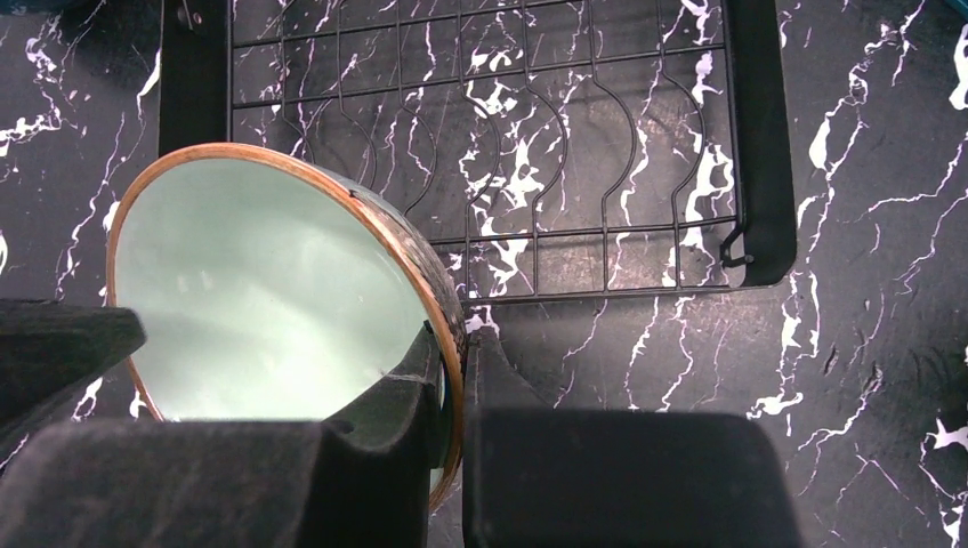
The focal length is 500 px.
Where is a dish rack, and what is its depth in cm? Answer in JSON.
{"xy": [563, 126], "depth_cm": 28.3}
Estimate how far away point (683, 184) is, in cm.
27.0
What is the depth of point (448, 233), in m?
0.288
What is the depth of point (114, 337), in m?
0.117
